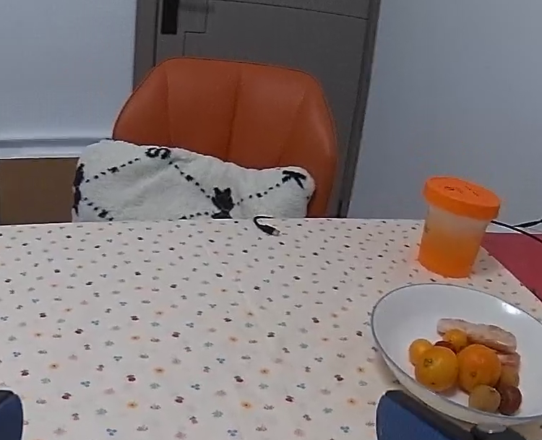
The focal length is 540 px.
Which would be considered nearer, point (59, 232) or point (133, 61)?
point (59, 232)

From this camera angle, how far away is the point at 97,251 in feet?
1.973

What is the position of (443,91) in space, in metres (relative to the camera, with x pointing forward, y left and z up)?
(1.587, -0.540, 0.403)

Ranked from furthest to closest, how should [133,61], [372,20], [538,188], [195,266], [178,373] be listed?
[372,20]
[133,61]
[538,188]
[195,266]
[178,373]

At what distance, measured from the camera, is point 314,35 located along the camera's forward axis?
6.204 ft

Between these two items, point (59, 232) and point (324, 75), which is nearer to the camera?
point (59, 232)

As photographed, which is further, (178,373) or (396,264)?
(396,264)

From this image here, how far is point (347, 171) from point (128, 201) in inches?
51.12

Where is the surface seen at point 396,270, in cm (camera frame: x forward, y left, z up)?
(65.4, -15.6, -6.0)

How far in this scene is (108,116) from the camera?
70.32 inches

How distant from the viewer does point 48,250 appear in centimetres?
58.9

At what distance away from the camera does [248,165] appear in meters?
1.162

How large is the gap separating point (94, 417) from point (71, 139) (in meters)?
1.560

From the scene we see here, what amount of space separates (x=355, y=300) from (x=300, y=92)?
0.655m

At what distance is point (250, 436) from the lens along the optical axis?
37.1 centimetres

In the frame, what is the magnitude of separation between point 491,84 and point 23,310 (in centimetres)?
133.3

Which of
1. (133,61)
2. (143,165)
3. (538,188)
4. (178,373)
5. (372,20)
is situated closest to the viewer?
(178,373)

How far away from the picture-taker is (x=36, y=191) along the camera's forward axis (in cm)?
168.5

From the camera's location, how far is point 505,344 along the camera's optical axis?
0.458 m

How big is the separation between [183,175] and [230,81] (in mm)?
265

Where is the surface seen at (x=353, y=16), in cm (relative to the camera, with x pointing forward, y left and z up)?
(190.4, -31.9, 75.9)

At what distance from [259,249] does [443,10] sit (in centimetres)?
126.2

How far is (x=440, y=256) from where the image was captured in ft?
2.164
